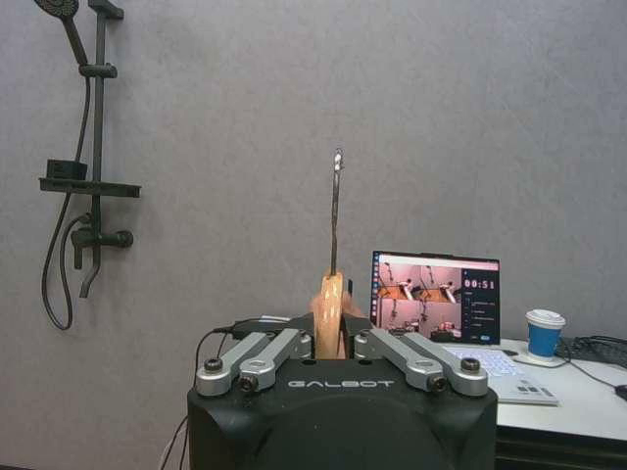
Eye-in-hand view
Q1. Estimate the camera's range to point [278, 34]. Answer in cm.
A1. I'd say 108.2 centimeters.

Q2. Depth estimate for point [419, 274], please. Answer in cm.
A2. Estimated at 91.6 centimeters.

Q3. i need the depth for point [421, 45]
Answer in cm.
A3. It's roughly 105.5 centimeters from the lens.

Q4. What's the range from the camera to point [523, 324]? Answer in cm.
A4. Estimated at 108.9 centimeters.

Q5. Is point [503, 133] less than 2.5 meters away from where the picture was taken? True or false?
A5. true

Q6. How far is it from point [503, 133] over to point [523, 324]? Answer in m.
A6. Roughly 0.610 meters.

